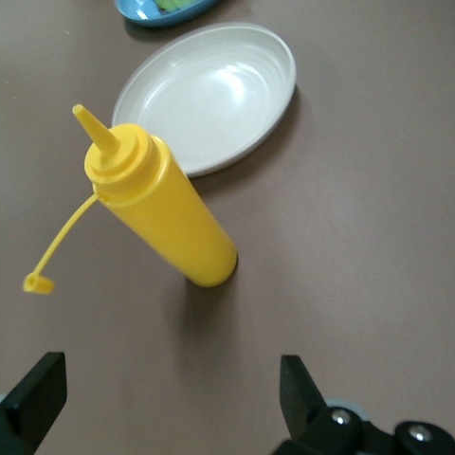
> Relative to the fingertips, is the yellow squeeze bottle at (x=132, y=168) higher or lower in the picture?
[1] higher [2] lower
[1] higher
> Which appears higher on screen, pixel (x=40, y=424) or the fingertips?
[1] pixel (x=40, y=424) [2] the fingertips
[2] the fingertips
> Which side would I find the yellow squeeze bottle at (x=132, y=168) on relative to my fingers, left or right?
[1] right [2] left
[2] left
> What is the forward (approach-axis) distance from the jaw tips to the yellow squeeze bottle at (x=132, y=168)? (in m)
0.016 meters.
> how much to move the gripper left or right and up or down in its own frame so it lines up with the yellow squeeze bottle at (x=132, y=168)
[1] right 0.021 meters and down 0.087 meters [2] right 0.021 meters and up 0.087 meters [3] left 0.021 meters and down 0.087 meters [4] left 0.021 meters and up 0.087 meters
[4] left 0.021 meters and up 0.087 meters
